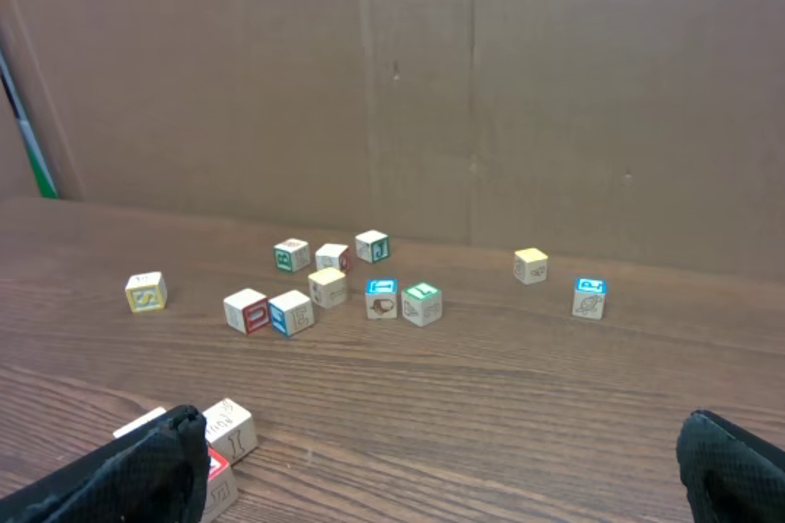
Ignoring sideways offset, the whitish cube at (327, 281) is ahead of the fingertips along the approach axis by 366 millimeters.
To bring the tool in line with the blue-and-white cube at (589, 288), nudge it right.
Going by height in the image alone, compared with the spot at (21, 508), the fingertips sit higher.
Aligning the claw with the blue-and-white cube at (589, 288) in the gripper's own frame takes 132 millimeters to the right and 150 millimeters down.
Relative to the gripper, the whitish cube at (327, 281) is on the left.
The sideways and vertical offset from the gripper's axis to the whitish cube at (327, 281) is 134 millimeters to the left and 154 millimeters down.
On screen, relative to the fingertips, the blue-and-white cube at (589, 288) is higher.
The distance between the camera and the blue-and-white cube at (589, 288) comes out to 469 millimeters.
